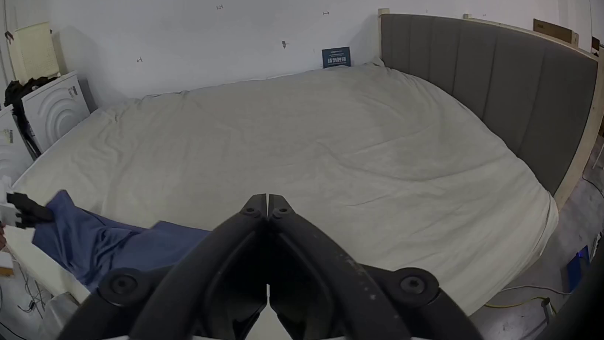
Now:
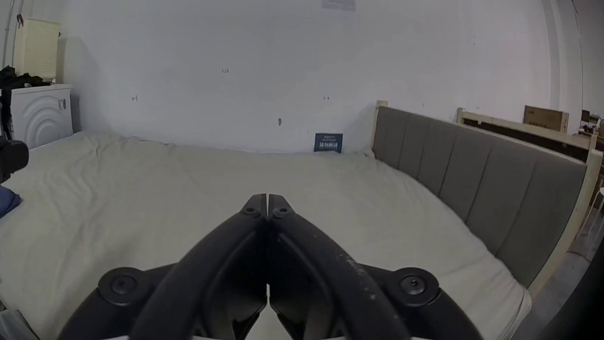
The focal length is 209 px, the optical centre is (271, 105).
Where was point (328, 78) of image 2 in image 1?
out of view
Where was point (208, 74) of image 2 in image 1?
[204, 15]
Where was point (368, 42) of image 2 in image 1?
out of view
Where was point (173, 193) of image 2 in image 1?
[193, 129]
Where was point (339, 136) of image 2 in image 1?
[346, 49]
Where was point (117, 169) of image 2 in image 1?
[137, 126]
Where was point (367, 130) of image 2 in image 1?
[373, 40]
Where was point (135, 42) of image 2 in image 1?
[125, 8]
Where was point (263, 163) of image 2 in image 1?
[274, 85]
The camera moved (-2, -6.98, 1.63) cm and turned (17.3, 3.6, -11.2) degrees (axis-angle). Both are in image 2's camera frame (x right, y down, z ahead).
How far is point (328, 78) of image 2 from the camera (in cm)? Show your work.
Match in image 1: out of view, so can't triangulate
Depth ≈ 121.4 cm
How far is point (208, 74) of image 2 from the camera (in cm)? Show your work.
Match in image 1: (204, 15)
Lens distortion: too large to triangulate
Depth ≈ 120.7 cm
